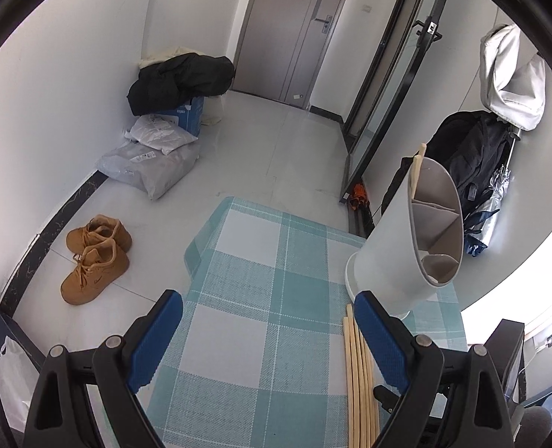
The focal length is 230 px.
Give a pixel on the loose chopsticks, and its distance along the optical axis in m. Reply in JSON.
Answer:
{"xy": [359, 370], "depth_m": 0.203}

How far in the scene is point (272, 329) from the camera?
21.8cm

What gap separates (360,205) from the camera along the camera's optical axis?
1103mm

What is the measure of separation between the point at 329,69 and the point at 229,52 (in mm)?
1013

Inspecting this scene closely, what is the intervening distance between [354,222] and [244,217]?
33.73 inches

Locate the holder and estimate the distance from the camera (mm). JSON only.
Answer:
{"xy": [390, 248], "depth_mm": 205}

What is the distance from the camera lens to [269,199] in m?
1.036

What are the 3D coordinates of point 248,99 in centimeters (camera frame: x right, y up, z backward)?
(-25.9, 124.3, -202.6)

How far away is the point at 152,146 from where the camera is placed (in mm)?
862

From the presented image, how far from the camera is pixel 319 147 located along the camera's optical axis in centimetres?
160.4

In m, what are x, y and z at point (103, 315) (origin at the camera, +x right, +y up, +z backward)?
(-0.504, -0.265, -0.491)

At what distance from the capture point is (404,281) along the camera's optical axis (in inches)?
7.73

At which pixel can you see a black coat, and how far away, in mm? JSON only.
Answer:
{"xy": [182, 81], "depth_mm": 768}

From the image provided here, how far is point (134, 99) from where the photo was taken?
70.5 cm

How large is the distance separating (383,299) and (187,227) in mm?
732

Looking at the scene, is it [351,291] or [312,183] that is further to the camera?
[312,183]

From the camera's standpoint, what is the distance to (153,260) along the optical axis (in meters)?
0.670

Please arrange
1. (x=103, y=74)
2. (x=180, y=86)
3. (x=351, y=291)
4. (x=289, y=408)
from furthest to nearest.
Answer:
1. (x=180, y=86)
2. (x=103, y=74)
3. (x=351, y=291)
4. (x=289, y=408)

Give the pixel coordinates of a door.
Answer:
(286, 36)

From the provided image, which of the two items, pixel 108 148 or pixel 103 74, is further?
pixel 108 148

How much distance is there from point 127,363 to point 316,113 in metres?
2.531
